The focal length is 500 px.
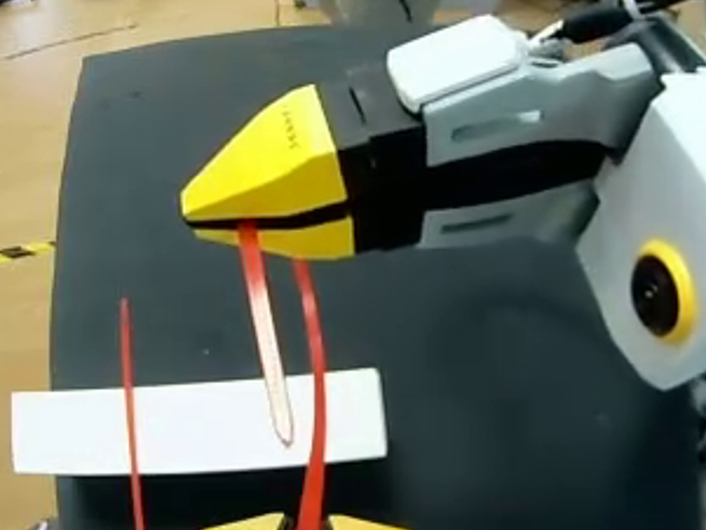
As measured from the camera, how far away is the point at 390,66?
117mm

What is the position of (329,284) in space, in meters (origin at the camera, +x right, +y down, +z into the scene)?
(-0.023, 0.019, 0.480)

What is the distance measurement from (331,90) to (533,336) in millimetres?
423

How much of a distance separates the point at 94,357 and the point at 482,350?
0.38 m

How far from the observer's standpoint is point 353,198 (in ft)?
0.43

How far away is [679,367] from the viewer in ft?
0.37

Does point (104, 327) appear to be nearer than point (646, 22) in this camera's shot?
No

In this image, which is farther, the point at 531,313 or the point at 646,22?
the point at 531,313

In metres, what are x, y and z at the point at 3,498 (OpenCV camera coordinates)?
(-0.939, 0.618, 0.987)

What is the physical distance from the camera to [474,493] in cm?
41.9

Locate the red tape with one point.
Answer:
(315, 432)

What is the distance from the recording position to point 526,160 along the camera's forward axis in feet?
0.43

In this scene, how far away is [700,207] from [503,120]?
0.174 ft

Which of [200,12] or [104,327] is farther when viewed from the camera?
[200,12]

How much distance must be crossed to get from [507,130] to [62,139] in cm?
167.1

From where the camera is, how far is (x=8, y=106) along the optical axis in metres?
1.44

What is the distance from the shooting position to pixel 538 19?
6.172 feet

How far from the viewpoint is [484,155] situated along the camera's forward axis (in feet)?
0.42

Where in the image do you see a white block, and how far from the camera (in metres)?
[198,420], 0.316 metres
